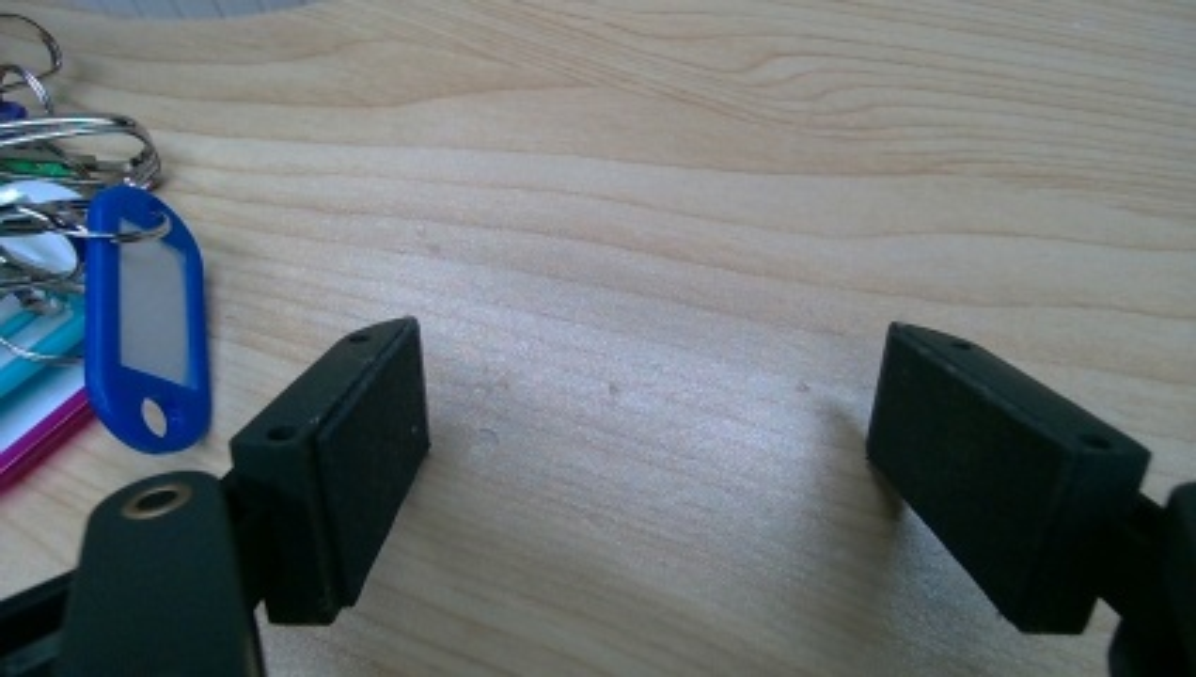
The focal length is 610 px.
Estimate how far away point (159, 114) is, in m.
0.14
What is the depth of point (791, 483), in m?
0.10
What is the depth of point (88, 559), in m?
0.05
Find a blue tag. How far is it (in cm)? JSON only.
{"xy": [148, 322], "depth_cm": 9.8}
